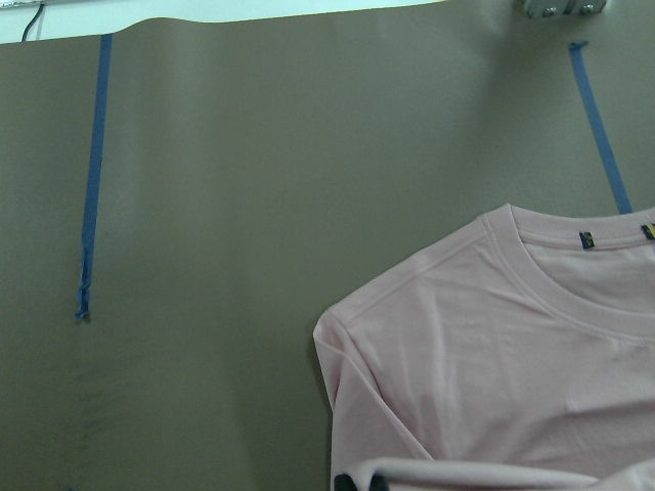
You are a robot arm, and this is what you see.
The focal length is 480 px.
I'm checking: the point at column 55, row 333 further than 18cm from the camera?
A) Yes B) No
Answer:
A
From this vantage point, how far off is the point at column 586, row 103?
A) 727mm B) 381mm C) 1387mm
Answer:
B
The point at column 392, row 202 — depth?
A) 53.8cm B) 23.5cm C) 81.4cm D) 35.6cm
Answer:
D
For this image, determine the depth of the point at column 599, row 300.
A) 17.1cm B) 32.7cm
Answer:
B
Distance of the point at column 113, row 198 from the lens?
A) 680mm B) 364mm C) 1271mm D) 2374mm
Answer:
B
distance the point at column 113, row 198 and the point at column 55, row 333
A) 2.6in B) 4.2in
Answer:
B
